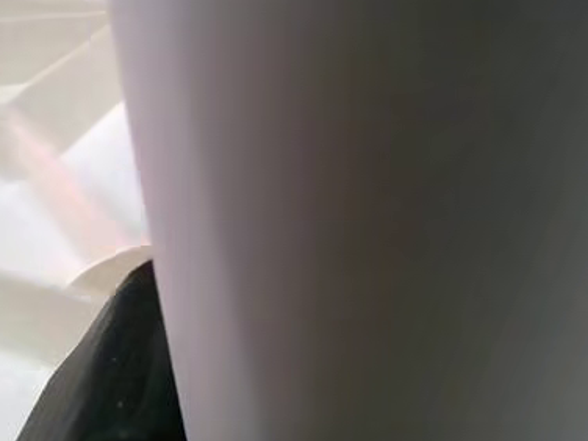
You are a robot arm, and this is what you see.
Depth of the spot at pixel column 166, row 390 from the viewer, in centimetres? about 6.2 centimeters
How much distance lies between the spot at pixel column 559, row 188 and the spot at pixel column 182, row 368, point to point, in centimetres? about 3.8 centimeters
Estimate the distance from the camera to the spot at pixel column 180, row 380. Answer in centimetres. about 6.2 centimeters
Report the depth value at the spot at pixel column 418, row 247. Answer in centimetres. about 5.1 centimeters
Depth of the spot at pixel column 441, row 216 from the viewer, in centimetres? about 4.9 centimeters
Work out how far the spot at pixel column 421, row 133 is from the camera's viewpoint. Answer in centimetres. about 4.6 centimeters
